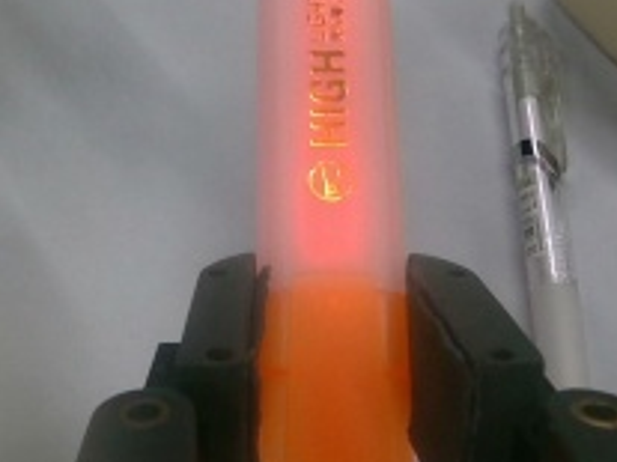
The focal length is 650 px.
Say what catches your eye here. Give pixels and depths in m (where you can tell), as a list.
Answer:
- orange highlighter (329, 180): 0.087 m
- clear pen (540, 192)

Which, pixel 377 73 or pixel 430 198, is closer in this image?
pixel 377 73

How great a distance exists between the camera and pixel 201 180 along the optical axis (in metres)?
0.194

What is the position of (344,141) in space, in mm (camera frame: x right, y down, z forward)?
(5, -12, 89)

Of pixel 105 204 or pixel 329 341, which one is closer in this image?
pixel 329 341

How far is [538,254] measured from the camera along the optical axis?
0.169 m

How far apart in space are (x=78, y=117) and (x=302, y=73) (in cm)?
13.6

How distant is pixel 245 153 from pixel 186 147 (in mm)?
19

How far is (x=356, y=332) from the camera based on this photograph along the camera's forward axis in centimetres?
8.2

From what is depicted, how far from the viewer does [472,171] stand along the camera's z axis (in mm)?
190

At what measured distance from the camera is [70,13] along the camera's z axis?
22.8cm

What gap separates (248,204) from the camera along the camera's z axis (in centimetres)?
18.9

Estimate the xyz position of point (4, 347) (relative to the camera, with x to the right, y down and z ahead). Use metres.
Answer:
(-0.084, 0.032, 0.173)

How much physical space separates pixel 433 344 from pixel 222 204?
0.389 feet

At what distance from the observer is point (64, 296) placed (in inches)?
7.06

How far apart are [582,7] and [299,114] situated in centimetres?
14.4

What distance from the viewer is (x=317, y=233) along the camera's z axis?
3.35 inches
